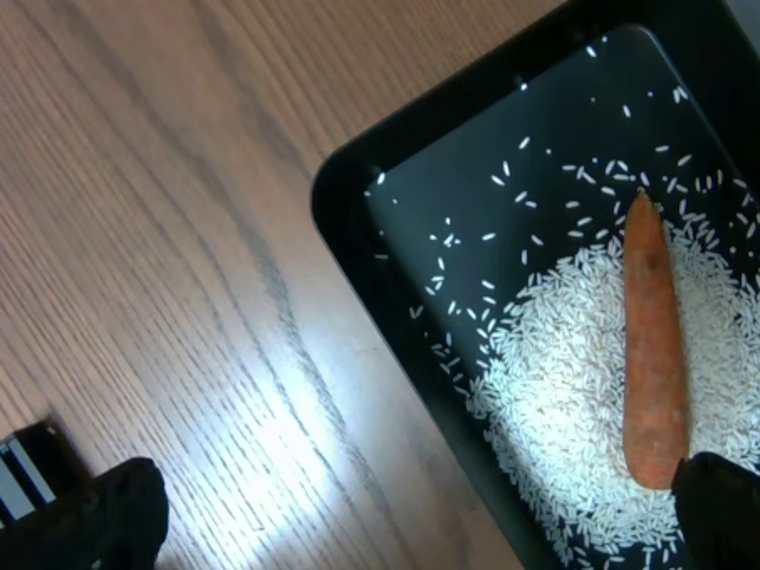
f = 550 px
1. Please give the horizontal and the vertical move that line up the jaws with the black tray at pixel (x=735, y=129).
A. right by 0.142 m / down by 0.032 m B. right by 0.142 m / up by 0.032 m C. left by 0.142 m / up by 0.032 m D. left by 0.142 m / down by 0.032 m
B
2. Along the line the hand is pointing, how far ahead of the fingertips does the black tray at pixel (x=735, y=129) lie?
A. 0.178 m B. 0.379 m
A
3. I need to know whether the carrot at pixel (x=656, y=383) is less than 0.2 m from the hand's fingertips.
A. No B. Yes
B
